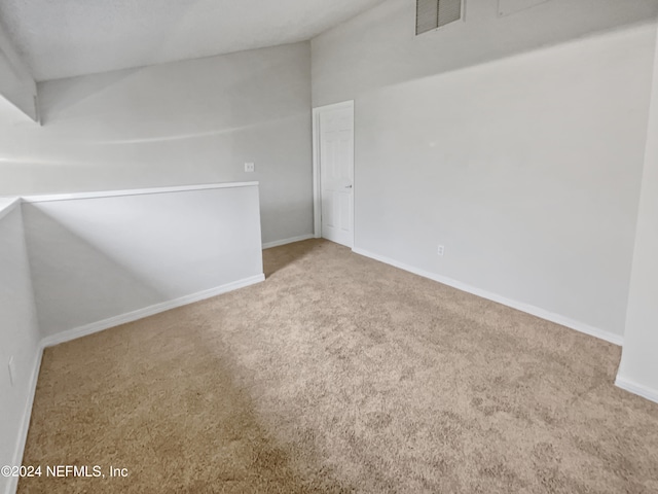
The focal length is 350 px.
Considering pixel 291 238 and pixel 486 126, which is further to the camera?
pixel 291 238

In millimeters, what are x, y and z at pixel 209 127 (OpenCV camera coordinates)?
(-1474, -1474, 4305)

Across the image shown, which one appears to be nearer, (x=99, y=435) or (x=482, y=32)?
(x=99, y=435)

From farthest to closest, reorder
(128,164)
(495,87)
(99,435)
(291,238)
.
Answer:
(291,238), (128,164), (495,87), (99,435)

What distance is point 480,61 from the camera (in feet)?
9.76

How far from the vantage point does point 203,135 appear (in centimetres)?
427

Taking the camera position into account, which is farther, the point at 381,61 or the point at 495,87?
the point at 381,61

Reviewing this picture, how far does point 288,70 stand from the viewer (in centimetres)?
484

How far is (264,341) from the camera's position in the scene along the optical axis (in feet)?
8.32

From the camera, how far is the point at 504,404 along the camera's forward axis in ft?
6.14

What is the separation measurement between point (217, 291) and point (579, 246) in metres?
3.06

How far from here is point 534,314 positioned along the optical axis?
290 cm

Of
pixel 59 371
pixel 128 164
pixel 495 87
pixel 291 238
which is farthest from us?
pixel 291 238

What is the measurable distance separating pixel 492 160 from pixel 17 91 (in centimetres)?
373

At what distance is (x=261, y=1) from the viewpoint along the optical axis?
9.38 ft

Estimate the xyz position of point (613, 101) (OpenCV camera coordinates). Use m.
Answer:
(1.85, -0.95, 2.28)

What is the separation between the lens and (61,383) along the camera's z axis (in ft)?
6.82

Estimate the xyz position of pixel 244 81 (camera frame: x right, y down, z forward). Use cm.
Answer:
(-109, -212, 448)

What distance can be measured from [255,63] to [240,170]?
1.39 m

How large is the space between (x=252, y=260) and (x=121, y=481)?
2333 mm

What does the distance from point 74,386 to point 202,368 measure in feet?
2.33

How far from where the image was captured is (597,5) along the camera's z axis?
2.29m

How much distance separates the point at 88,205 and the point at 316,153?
3.29m
